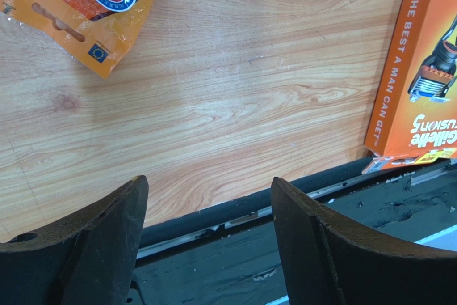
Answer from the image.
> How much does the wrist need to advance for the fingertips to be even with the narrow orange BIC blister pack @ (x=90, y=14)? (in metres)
about 0.070 metres
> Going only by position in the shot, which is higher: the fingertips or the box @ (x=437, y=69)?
the box @ (x=437, y=69)
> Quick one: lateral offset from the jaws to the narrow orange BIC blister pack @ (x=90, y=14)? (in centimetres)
left by 6.4 centimetres
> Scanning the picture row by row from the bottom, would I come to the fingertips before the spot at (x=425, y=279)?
no
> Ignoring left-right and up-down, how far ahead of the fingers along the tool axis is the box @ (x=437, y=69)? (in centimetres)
about 12.1 centimetres
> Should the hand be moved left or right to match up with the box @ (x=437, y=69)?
right
